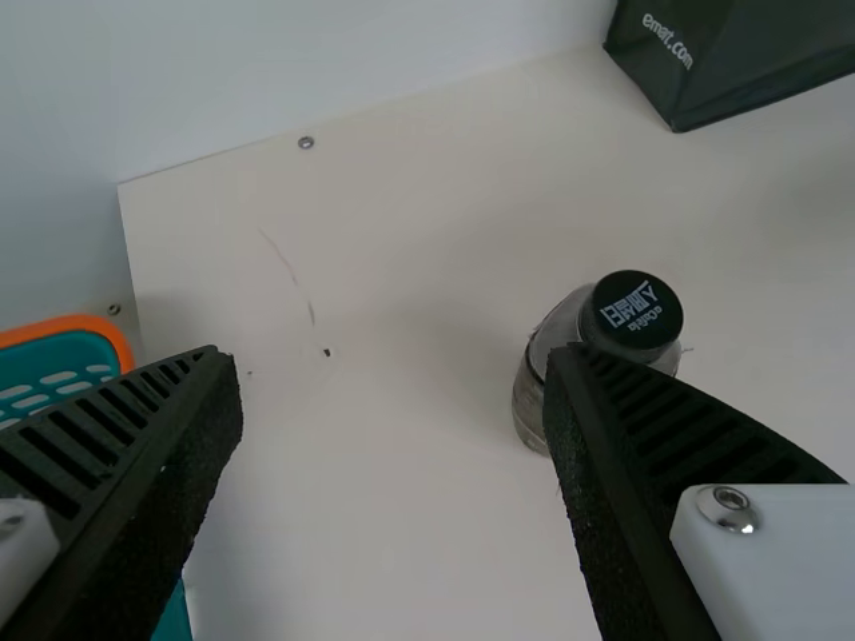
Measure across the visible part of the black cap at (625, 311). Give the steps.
Actual span ≈ 3.8 cm
Opposite edges: (589, 295), (678, 334)
Apparent span = √((678 − 589)² + (334 − 295)²) = 97 px
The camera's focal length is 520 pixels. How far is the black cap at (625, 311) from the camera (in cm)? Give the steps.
Depth = focal length × actual span / apparent span = 520 × 3.8 / 97 = 20.4 cm
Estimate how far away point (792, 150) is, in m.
0.462
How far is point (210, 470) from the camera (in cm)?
10.4
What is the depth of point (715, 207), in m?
0.436
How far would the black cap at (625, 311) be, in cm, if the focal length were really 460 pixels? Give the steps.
Depth = focal length × actual span / apparent span = 460 × 3.8 / 97 = 18.0 cm
